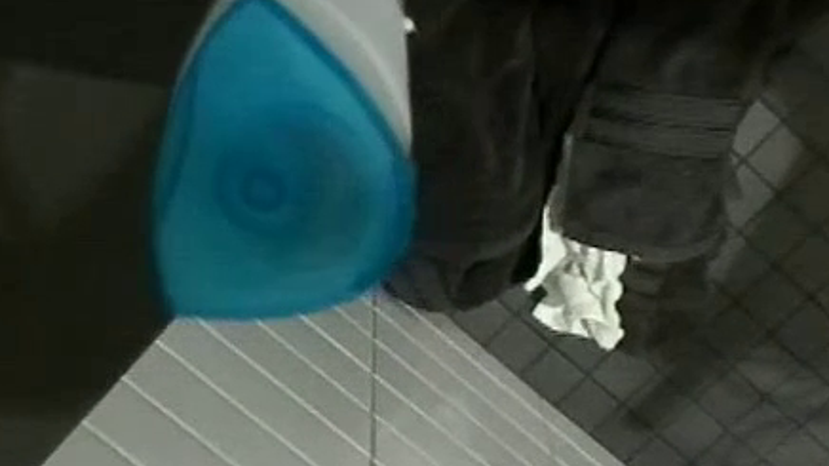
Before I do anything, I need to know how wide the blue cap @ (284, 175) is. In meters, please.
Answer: Approximately 0.037 meters
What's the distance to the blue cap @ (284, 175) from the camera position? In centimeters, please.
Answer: Approximately 20.2 centimeters
